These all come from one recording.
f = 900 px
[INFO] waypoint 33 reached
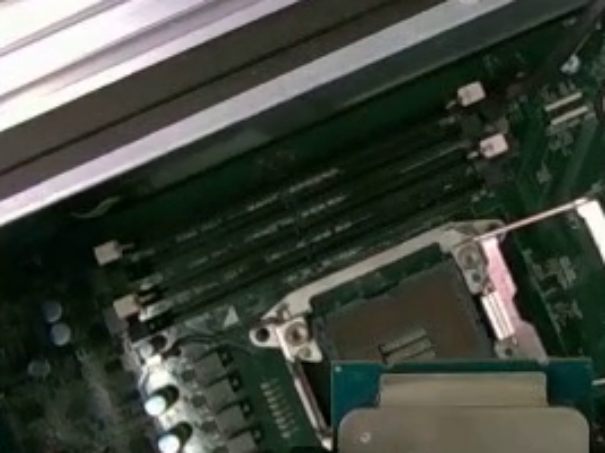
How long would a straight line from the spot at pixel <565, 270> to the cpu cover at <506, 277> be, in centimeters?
2.5 centimeters
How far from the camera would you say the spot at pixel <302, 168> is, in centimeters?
34.1 centimeters
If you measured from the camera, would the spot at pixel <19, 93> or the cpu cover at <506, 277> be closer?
the cpu cover at <506, 277>
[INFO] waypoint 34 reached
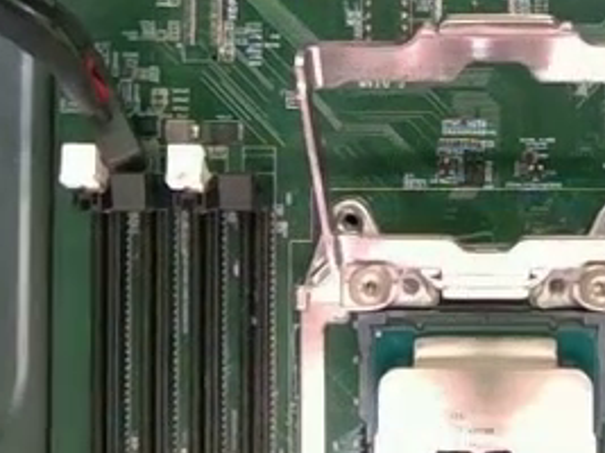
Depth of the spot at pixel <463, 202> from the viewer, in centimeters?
18.4 centimeters
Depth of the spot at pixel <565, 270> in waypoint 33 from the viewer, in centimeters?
33.0 centimeters
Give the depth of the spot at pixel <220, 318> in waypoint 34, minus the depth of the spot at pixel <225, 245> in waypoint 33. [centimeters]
-15.5 centimeters
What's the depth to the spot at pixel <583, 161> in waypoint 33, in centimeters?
32.7 centimeters
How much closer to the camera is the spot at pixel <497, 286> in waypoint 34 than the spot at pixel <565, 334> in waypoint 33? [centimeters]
15.2 centimeters
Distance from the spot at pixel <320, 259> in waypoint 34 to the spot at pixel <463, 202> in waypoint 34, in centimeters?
3.2 centimeters
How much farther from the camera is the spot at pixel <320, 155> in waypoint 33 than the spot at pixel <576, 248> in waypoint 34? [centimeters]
16.3 centimeters
